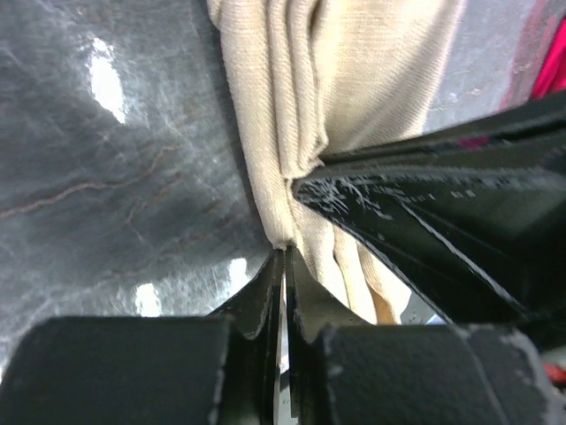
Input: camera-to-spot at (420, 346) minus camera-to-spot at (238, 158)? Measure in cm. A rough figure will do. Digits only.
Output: -9
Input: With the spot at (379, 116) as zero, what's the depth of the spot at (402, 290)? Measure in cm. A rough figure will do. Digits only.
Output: 6
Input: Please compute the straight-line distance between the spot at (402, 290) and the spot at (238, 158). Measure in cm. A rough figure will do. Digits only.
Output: 13
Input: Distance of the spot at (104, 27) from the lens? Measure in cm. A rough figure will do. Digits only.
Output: 8
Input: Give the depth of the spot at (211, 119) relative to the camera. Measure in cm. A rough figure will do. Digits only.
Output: 10
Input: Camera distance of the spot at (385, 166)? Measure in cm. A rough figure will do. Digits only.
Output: 10
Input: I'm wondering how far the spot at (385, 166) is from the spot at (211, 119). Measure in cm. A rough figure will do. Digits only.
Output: 5
